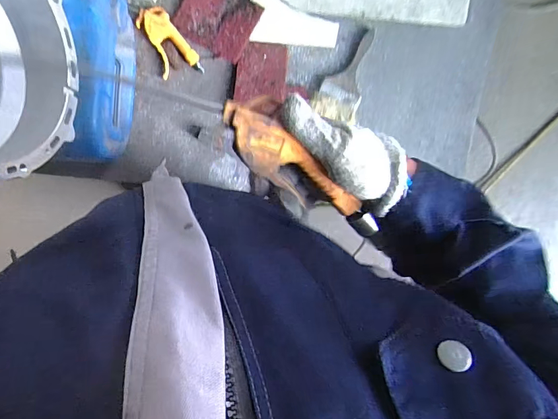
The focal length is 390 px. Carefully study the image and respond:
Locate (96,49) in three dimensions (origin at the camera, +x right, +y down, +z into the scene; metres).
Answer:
(-0.279, -0.242, 0.557)

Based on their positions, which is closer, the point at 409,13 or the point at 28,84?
the point at 28,84

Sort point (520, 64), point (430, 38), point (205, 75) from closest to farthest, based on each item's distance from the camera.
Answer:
point (205, 75) < point (430, 38) < point (520, 64)

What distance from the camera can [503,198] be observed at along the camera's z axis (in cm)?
153.9

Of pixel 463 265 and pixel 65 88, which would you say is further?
pixel 65 88

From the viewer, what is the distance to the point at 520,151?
1.717 m

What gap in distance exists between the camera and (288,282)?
0.210m

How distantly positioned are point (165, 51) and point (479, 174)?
1.113 metres

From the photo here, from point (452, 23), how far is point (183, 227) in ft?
2.927

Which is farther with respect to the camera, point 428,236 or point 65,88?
point 65,88

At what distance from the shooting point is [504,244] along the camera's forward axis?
1.066 feet

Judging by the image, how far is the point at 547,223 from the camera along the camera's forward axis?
172.4 centimetres

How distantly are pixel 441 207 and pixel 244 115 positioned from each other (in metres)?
0.170

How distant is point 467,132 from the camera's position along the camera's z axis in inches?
37.54

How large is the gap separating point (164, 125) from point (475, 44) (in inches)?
28.16

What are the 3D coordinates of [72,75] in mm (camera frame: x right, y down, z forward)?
(-300, -194, 530)

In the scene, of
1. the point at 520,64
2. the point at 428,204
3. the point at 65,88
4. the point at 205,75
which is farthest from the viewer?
the point at 520,64

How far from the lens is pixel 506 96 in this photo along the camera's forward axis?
1.653 m

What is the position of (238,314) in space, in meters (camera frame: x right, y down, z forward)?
(-0.020, 0.050, 0.182)

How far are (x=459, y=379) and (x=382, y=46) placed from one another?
0.833 metres

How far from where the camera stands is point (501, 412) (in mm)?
171

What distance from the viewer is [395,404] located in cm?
16.1

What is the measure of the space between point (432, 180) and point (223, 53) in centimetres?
62.0
